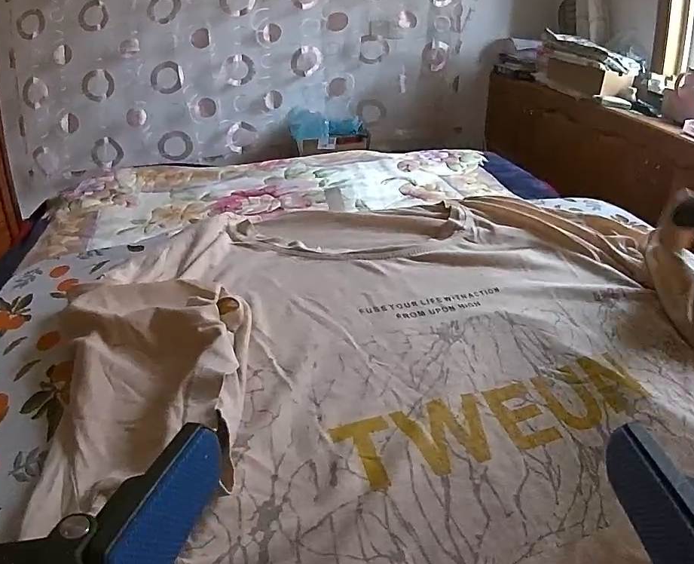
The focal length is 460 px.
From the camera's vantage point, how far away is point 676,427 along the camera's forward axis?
0.194 m

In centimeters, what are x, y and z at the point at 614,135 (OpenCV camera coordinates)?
(95.0, -54.9, 143.1)

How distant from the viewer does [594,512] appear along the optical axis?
0.528ft

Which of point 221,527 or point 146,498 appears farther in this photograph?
point 221,527

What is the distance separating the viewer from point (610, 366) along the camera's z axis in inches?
9.53

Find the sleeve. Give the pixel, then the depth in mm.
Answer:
(688,292), 265 mm

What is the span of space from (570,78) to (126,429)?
1.925 metres

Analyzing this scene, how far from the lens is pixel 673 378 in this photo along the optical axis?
0.738 ft

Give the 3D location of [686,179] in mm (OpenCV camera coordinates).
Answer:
(1064, -347, 1174)

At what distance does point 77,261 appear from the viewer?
0.367 metres

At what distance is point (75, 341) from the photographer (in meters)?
0.238

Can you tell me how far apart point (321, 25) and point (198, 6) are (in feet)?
1.747

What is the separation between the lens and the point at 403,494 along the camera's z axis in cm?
18.1

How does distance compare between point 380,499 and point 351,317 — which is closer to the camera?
point 380,499

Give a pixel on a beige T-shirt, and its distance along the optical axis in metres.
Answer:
[424,367], 0.250 metres

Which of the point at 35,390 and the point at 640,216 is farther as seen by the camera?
the point at 640,216

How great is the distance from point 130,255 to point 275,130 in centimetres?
172.8

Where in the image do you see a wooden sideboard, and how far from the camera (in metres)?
(635, 148), 1.352 metres

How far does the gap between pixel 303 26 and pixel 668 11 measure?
155.6cm

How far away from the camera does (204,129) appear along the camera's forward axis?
1873mm
